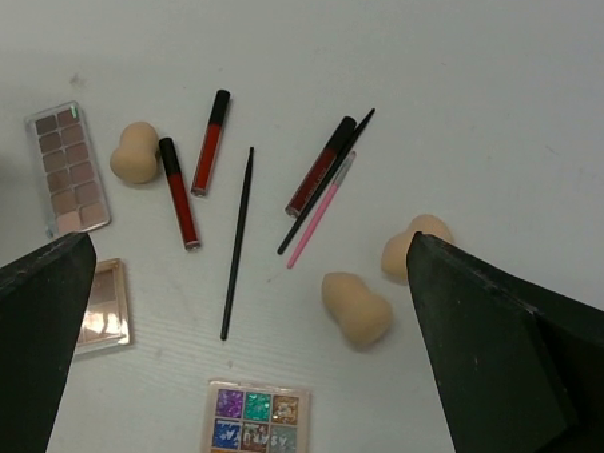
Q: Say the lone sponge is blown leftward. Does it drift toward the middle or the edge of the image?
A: the edge
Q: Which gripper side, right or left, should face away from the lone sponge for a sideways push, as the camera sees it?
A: right
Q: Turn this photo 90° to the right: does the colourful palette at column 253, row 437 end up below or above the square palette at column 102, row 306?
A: below
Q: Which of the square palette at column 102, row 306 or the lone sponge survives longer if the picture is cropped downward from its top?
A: the square palette
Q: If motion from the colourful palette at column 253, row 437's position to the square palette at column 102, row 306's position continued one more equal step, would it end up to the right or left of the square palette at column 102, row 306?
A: left
